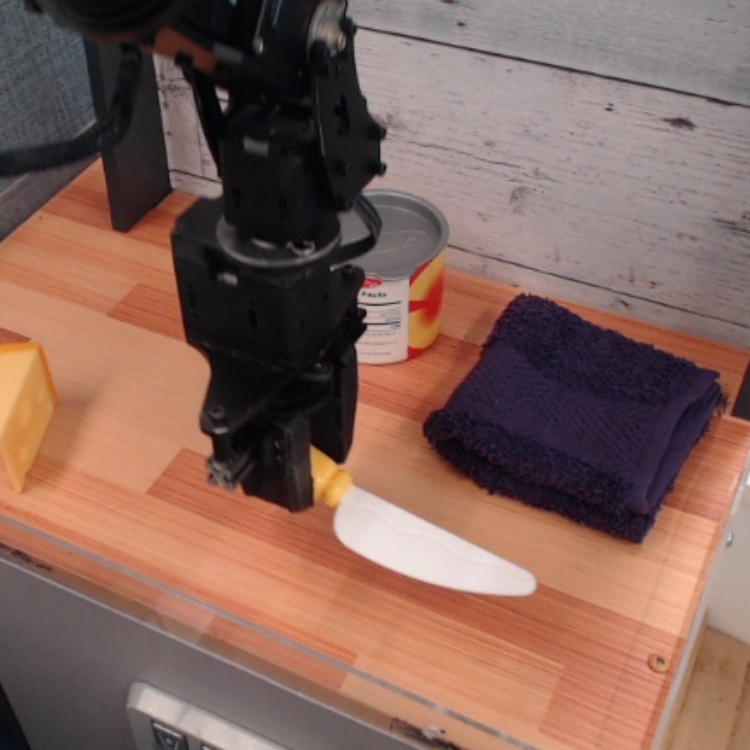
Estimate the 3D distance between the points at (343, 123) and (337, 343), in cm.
8.9
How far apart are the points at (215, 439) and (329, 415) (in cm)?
7.2
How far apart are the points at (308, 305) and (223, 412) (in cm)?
4.6
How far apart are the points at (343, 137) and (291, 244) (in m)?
0.04
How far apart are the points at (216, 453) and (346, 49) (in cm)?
13.4
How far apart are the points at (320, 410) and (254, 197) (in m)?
0.11
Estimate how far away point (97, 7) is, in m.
0.22
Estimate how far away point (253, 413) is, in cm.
35.8
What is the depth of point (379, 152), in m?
0.34
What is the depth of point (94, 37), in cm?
22.8
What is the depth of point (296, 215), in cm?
31.9
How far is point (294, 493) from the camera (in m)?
0.38
